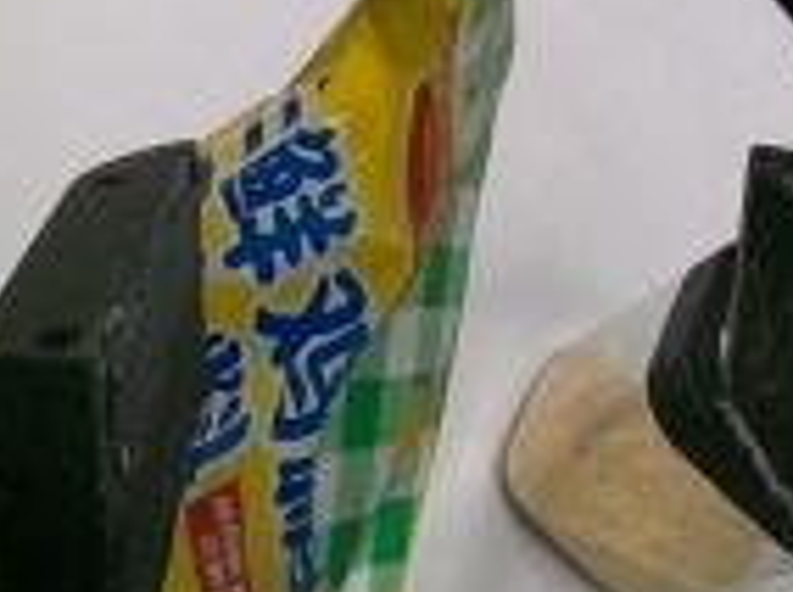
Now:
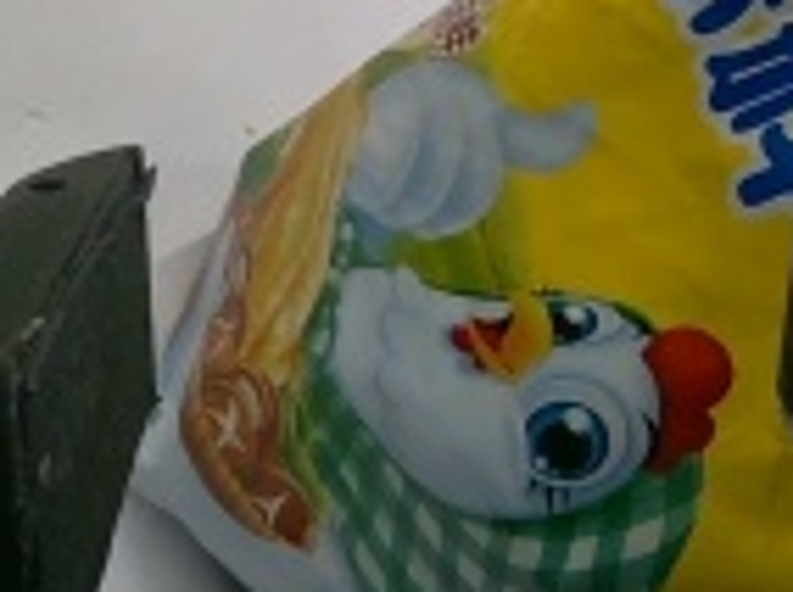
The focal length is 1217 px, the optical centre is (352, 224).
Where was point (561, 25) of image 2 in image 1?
hidden
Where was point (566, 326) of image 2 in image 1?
hidden
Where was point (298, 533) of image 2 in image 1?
out of view
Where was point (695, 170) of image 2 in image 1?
hidden
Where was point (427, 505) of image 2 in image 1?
out of view
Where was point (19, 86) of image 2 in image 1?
out of view
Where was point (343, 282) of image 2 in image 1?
out of view
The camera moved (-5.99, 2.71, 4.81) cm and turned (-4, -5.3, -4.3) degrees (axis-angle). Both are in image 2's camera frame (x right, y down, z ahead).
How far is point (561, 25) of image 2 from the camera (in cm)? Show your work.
Same point in image 1: hidden, so can't triangulate
Estimated depth ≈ 15.4 cm
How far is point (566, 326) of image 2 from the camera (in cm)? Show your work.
Same point in image 1: hidden, so can't triangulate
Estimated depth ≈ 14.6 cm
